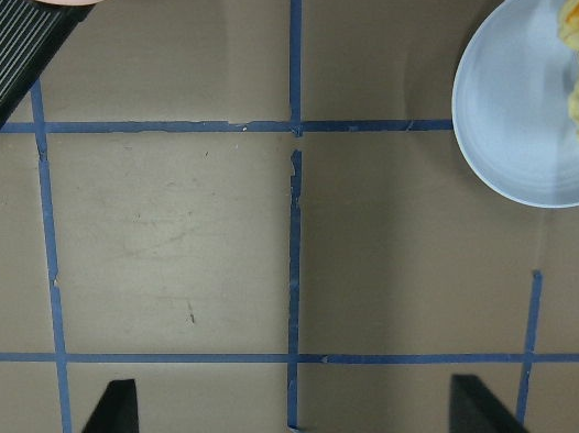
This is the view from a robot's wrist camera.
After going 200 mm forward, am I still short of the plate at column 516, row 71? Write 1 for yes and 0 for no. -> 1
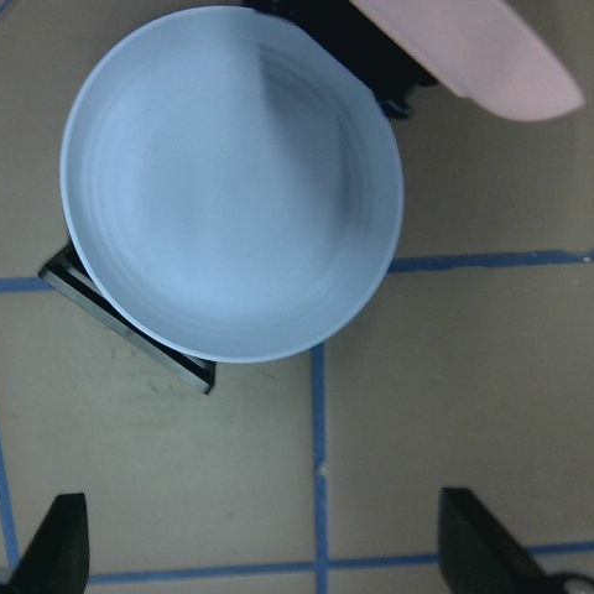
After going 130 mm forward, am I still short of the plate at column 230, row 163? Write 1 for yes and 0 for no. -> 1
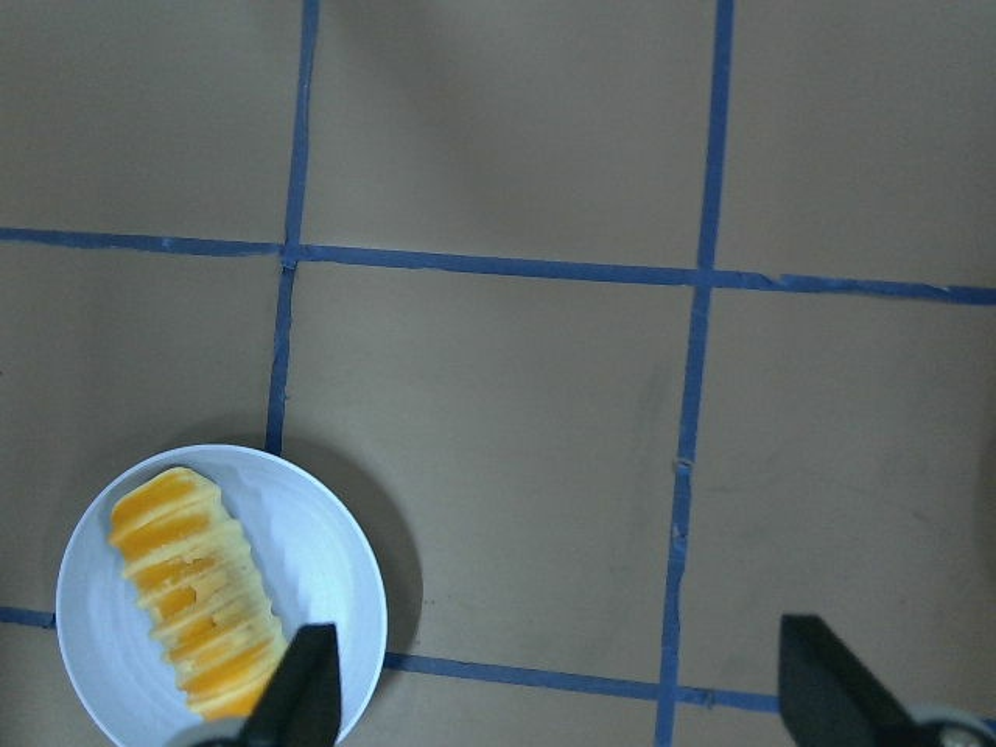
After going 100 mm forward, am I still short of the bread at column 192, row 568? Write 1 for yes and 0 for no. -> 1
